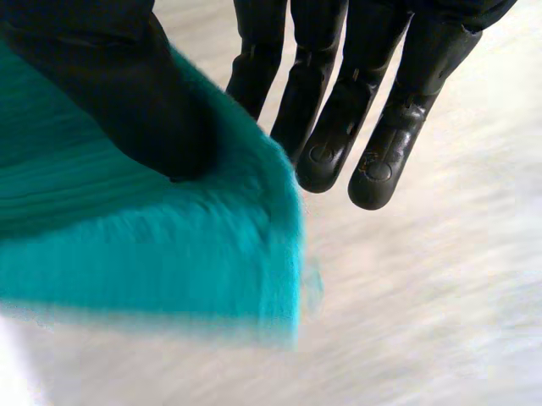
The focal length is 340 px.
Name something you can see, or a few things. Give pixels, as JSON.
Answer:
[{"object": "green towel", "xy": [152, 246]}]

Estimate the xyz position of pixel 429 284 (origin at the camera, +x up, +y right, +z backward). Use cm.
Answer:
(-15.3, 29.3, -60.2)

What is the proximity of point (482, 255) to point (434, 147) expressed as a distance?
225 millimetres

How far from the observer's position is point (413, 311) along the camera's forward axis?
595 mm

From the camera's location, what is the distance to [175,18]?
1.744 feet

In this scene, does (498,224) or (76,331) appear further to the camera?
(498,224)

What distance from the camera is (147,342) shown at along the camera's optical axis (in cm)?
51.5

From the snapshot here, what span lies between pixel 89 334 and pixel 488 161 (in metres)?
0.754

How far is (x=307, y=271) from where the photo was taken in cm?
56.2

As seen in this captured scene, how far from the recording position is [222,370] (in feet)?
1.753

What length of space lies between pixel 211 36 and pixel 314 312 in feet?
1.601

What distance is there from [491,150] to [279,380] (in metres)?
0.571

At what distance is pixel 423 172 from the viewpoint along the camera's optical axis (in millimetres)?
605

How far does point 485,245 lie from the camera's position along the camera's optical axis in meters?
0.624

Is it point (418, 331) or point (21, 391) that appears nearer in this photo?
point (21, 391)

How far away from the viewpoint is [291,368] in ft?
1.817

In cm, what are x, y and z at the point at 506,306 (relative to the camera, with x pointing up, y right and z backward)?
(-20.3, 45.3, -62.9)
